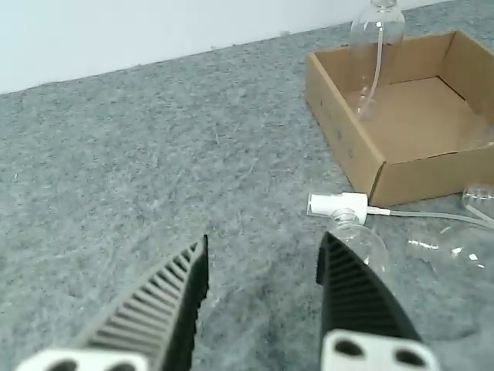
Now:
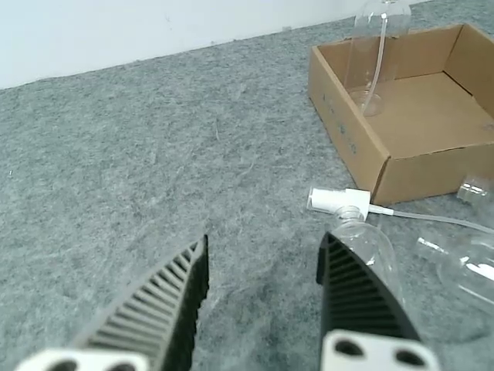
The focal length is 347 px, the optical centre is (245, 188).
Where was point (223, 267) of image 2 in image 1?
[223, 268]
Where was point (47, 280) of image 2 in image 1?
[53, 280]
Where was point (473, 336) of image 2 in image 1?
[463, 333]
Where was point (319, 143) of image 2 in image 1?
[316, 147]
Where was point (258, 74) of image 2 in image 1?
[257, 79]
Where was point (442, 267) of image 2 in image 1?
[433, 267]
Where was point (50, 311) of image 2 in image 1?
[57, 310]
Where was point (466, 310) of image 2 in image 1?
[456, 308]
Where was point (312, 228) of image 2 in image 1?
[310, 230]
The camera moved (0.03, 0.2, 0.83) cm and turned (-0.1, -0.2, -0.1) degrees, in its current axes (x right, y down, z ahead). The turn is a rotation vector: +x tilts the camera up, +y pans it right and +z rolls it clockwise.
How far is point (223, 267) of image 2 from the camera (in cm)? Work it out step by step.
Same point in image 1: (223, 268)
Lens distortion: small
Corrected for the turn = (223, 268) rotated by (0.1, 0.2, 0.1) degrees = (224, 267)
Shift in x = 224 − 223 = 1 px, too small to triangulate
Depth ≈ 21.7 cm
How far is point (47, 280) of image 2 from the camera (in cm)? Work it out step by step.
Same point in image 1: (53, 280)
Lens distortion: small
Corrected for the turn = (53, 280) rotated by (0.1, 0.2, 0.1) degrees = (55, 279)
Shift in x = 55 − 47 = 8 px, too small to triangulate
Depth ≈ 22.3 cm
